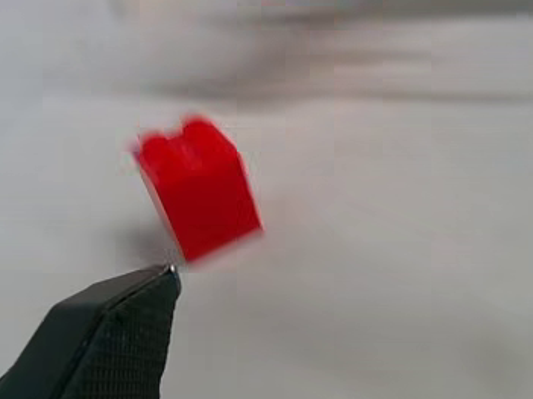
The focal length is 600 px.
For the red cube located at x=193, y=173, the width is thirty-two millimetres.
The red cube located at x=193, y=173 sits one hundred ninety-nine millimetres from the camera.
